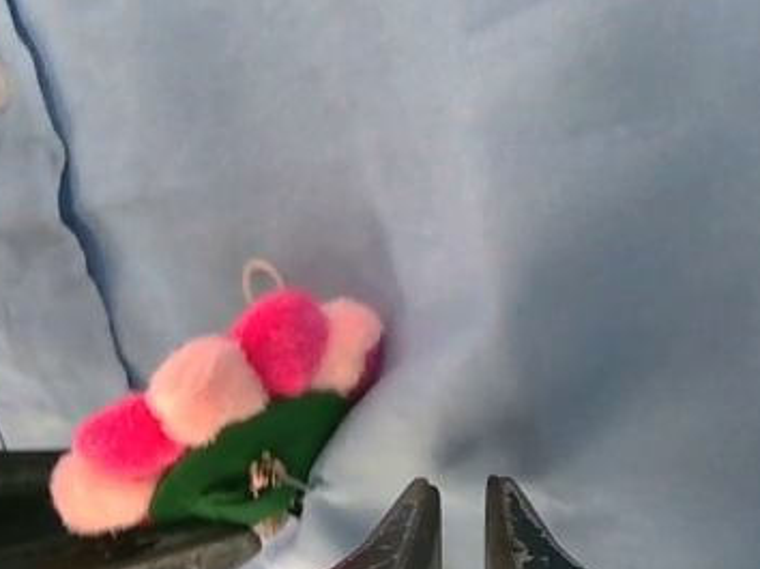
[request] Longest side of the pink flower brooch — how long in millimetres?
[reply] 59 millimeters
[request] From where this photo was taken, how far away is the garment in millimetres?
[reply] 121 millimeters
